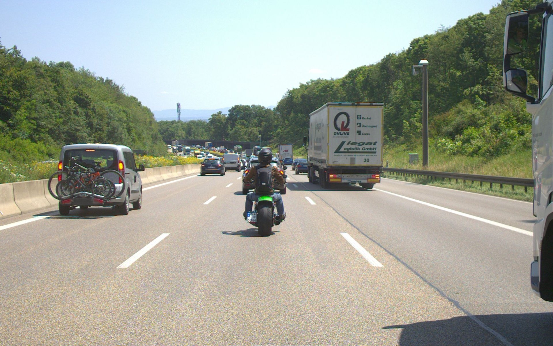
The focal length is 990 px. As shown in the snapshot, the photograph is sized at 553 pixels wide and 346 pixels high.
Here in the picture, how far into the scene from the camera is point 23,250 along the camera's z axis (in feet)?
52.7

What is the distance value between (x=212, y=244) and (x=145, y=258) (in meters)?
2.42

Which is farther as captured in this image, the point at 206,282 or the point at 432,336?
the point at 206,282

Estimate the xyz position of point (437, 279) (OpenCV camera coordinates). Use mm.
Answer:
(2057, 1381, 12489)

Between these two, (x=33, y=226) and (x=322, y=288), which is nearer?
(x=322, y=288)

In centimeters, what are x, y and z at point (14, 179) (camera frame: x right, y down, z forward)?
(-696, 27, 2638)

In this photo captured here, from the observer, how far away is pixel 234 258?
14.7m

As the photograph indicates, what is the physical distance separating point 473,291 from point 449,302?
126 cm

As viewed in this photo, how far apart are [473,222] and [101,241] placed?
985cm

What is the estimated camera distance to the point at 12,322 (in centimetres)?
913

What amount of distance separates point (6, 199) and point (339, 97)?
74.4ft

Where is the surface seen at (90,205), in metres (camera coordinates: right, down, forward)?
(-4.40, 0.85, 23.53)

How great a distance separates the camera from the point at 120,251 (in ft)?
52.1

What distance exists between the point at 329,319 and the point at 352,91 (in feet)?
115

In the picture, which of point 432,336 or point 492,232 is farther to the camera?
point 492,232

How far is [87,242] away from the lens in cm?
1760

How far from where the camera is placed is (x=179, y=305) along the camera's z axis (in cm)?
1014

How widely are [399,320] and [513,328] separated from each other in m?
1.04

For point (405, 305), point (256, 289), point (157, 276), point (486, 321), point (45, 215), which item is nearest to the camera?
point (486, 321)

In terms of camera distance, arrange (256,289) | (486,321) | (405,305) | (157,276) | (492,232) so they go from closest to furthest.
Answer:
(486,321) < (405,305) < (256,289) < (157,276) < (492,232)

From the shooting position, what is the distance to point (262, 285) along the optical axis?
11.7 metres

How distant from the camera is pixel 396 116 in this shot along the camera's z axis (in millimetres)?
44174

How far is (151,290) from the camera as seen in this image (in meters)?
11.3
